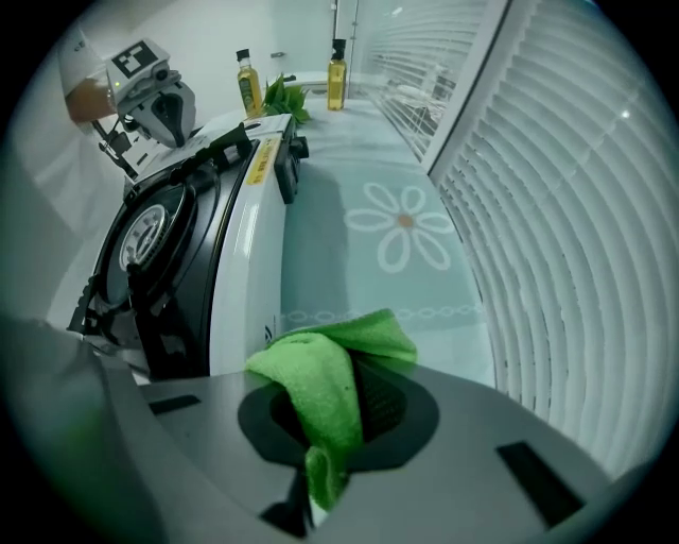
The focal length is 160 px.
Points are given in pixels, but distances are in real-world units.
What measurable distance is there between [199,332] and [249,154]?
151 millimetres

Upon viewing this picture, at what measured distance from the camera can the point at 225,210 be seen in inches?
3.62

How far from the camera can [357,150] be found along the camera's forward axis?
0.262m

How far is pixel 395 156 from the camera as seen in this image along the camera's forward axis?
0.267 m

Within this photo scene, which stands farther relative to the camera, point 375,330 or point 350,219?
point 350,219

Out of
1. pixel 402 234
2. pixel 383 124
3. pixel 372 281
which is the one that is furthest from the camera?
pixel 383 124

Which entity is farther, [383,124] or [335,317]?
[383,124]

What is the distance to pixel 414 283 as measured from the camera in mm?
175

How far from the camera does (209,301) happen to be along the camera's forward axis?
7.3 centimetres

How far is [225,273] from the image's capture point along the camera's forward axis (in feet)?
0.264

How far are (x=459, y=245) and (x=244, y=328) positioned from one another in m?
0.267

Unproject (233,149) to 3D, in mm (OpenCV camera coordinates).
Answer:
(-104, -119, 115)

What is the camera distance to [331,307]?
0.520 ft

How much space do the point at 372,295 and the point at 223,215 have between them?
15.0 cm

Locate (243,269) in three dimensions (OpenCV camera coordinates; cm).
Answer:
(-5.6, -0.2, 8.3)

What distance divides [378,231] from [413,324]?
0.388ft

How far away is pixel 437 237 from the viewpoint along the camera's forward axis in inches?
7.99
